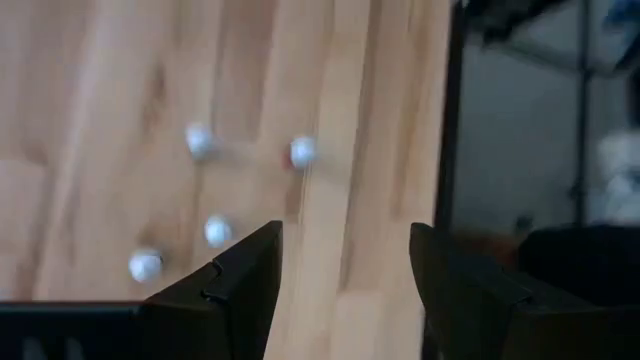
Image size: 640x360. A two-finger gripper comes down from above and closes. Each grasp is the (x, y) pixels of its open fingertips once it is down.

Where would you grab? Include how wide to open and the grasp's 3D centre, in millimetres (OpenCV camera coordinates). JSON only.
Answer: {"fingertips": [[130, 241], [172, 277]], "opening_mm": 38, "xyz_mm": [-121, 54, 227]}

